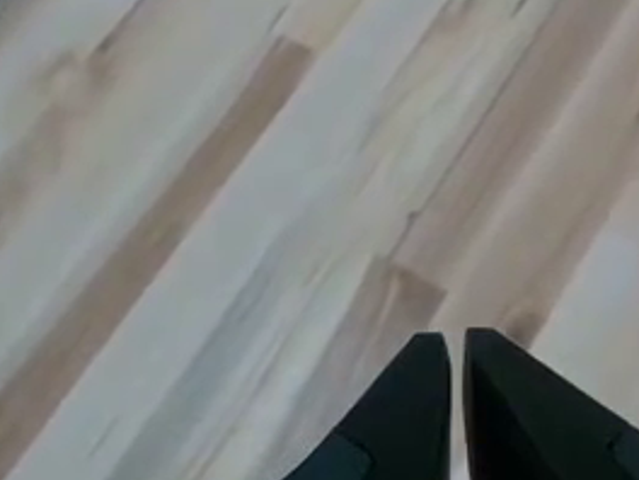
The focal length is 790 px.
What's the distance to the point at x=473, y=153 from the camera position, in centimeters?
37.6 cm
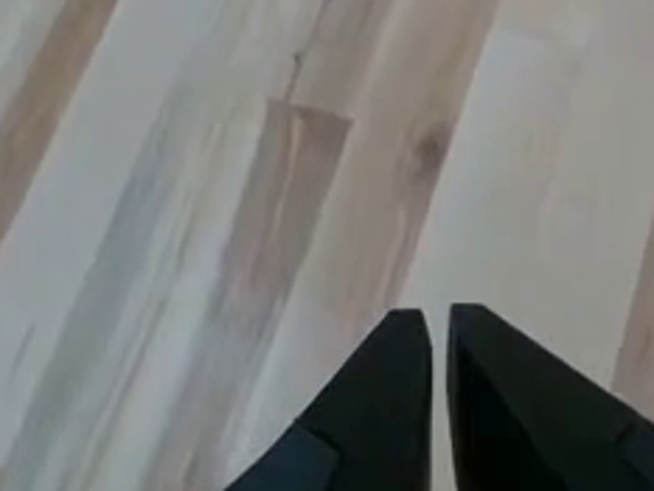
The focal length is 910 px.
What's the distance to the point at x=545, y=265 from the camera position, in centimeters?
36.5 cm
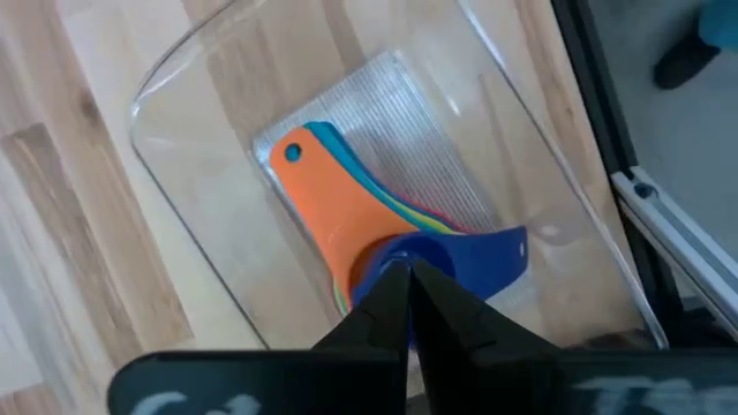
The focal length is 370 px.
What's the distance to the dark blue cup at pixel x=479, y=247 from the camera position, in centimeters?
19.7 cm
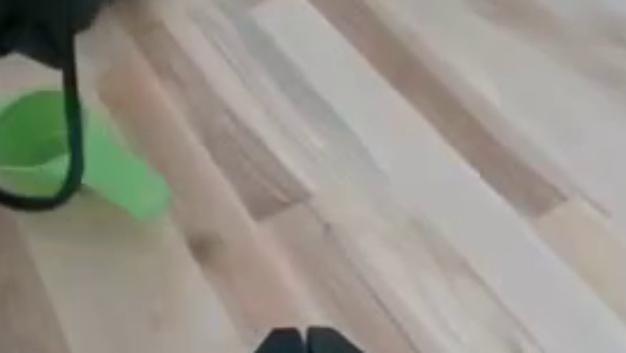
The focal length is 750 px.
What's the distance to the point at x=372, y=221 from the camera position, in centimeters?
45.3 cm
